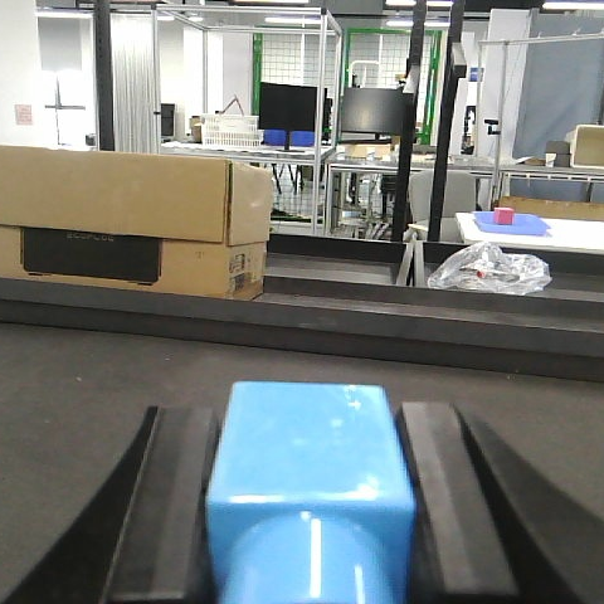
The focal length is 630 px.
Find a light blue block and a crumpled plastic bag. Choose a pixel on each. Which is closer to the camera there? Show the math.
Light blue block: at (311, 441), depth ~ 9.9 cm
Crumpled plastic bag: at (487, 267), depth ~ 156.7 cm
Depths: 9.9 < 156.7
Answer: light blue block
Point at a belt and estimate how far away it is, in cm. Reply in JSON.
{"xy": [29, 403], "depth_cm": 77.7}
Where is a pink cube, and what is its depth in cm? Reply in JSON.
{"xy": [505, 214], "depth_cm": 215.3}
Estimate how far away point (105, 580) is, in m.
0.075
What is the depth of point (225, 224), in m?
0.961
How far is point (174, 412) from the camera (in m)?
0.110
